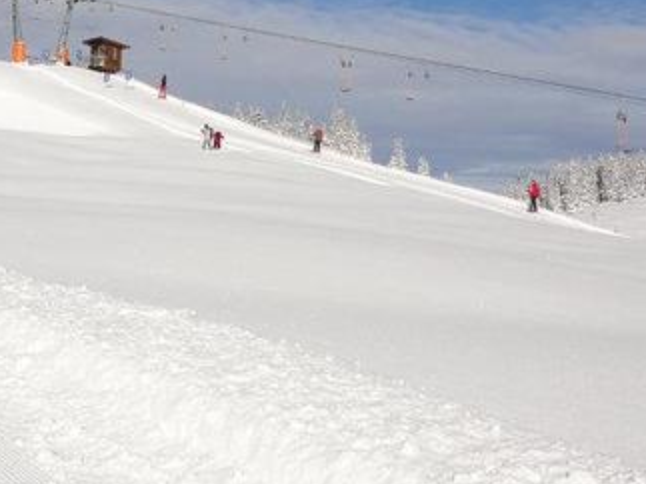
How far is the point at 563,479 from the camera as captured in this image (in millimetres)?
5792

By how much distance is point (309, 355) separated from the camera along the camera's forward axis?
850cm

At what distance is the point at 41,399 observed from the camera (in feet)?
24.5

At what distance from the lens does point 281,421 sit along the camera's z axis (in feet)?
21.6

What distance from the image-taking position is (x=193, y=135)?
135 ft

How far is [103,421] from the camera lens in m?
7.07

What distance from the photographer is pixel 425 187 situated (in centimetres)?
3441

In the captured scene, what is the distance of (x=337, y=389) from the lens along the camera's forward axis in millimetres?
7401

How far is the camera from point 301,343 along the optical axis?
9.05 m
